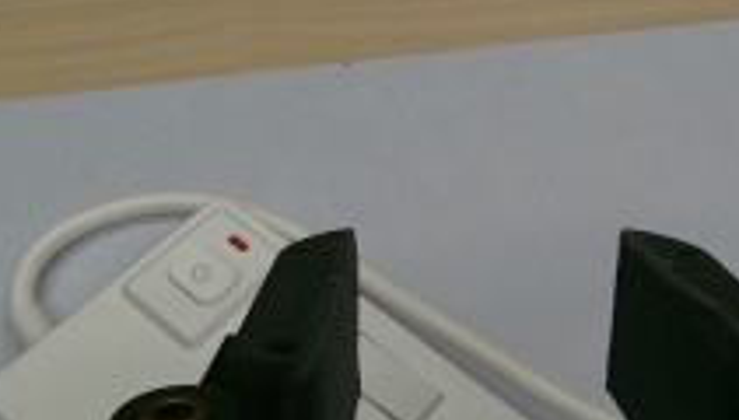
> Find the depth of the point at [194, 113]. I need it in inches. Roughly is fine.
Somewhere near 11 inches.
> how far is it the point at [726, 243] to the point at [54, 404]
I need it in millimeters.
Around 212 millimeters.
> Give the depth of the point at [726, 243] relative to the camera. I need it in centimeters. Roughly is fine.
I'd say 25 centimeters.
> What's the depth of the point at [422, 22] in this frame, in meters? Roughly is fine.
Estimated at 0.34 meters.
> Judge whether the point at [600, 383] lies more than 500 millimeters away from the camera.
nope
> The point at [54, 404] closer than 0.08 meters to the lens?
nope
